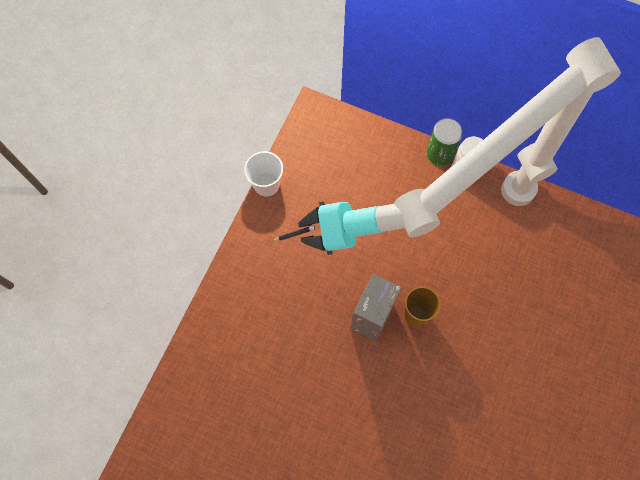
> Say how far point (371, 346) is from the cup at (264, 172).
48 cm.
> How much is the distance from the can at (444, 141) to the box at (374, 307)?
43 cm.
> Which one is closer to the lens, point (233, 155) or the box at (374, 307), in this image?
The box at (374, 307).
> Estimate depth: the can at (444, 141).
156 cm.
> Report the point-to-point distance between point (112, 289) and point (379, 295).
143 cm.
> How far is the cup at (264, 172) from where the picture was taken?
166 cm.
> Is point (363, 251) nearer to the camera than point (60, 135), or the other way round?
Point (363, 251).
